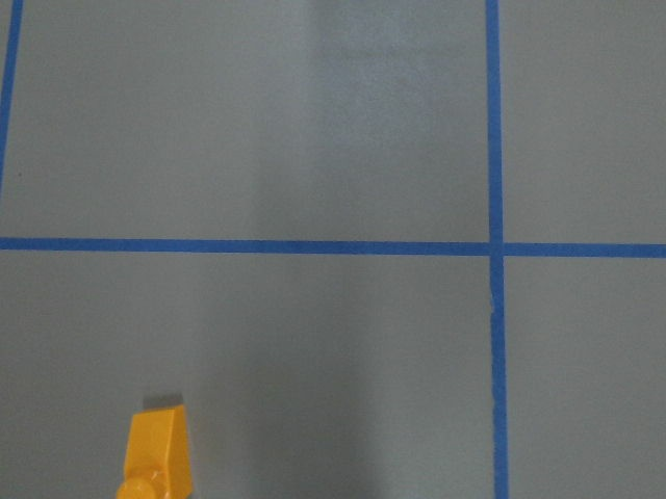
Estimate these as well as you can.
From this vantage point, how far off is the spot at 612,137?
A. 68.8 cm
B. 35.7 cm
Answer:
B. 35.7 cm
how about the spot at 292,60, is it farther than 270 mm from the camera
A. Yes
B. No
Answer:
A. Yes
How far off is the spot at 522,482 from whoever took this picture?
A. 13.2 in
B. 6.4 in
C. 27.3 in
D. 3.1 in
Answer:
A. 13.2 in
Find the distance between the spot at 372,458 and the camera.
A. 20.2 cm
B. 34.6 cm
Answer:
B. 34.6 cm
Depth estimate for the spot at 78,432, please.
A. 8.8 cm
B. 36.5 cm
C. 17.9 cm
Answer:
B. 36.5 cm
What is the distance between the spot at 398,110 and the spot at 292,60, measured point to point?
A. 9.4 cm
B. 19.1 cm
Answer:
A. 9.4 cm
